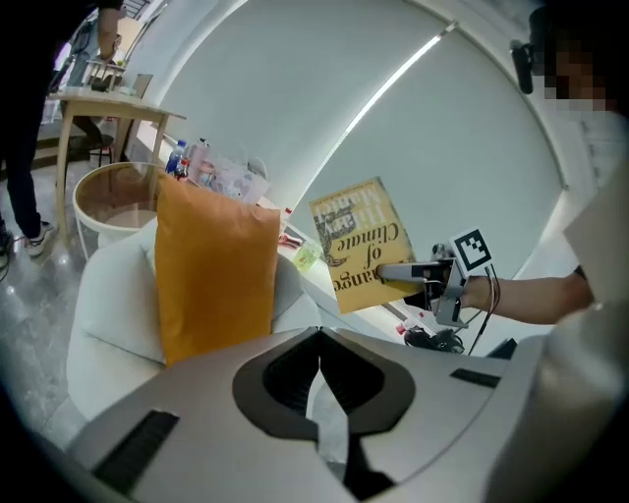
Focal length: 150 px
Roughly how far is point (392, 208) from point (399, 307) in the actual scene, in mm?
1059

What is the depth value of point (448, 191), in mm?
623

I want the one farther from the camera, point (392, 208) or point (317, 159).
point (317, 159)

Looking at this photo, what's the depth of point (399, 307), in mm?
1036

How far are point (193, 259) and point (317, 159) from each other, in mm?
752

